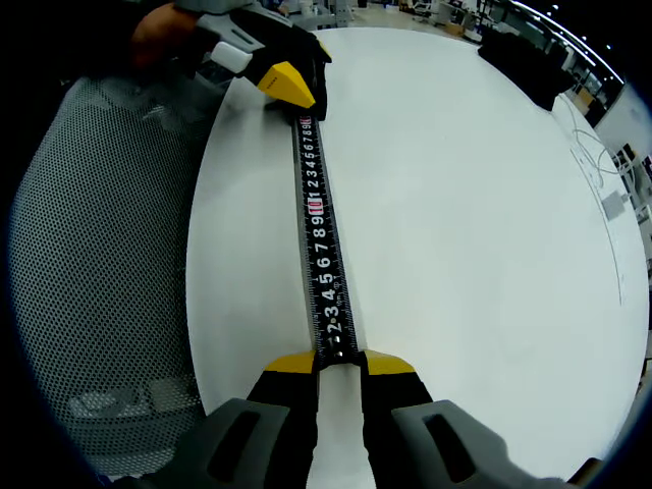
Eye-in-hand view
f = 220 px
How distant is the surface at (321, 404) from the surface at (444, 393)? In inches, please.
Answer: Looks like 3.3 inches.
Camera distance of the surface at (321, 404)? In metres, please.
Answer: Approximately 0.115 metres.
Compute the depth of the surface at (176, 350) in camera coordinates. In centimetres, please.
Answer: It's about 13.1 centimetres away.
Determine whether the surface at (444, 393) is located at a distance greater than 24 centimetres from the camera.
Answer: no
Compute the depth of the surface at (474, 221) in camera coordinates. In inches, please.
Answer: Maybe 5.7 inches.
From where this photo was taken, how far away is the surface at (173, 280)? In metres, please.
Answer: Its depth is about 0.153 metres.
